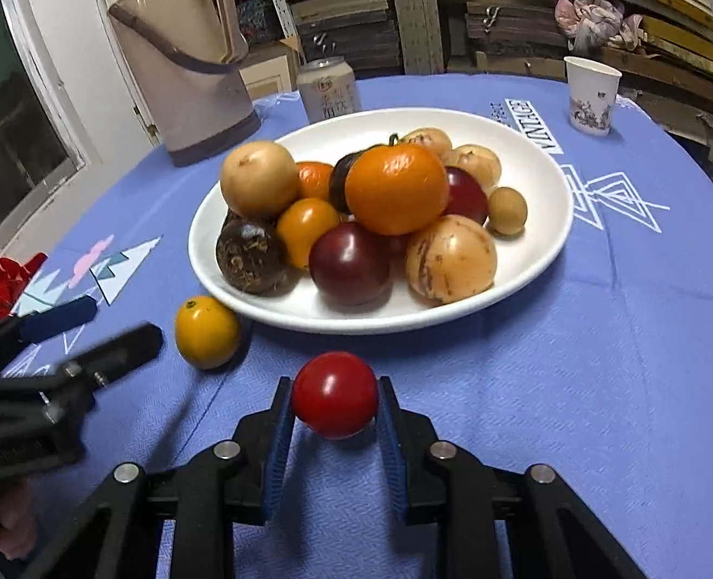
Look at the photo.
Query: Where along the depth axis is pixel (340, 38), counting from the camera? (Unit: inches) Leave out the unit.
Result: 41.4
Query: Can you tell how far pixel (151, 185) is from the camera? (Unit: inches) Leave out the unit.
Result: 16.1
Query: Depth estimate for pixel (279, 315), please. (Unit: inches) Leave out the unit.
Result: 5.3
Query: is pixel (441, 44) more distant from the lens than pixel (273, 482)
Result: yes
Query: How far is pixel (70, 326) from me, looking through this camera? (Unit: inches) Leave out the unit.
Result: 6.1
Query: Taking depth into account, what's the distance between pixel (151, 185) and pixel (441, 44)? (Unit: inches) Leave out the unit.
Result: 45.8
Query: how far is pixel (537, 357) from pixel (70, 326) in real life
(Unit: inches) Leave out the unit.
Result: 10.6
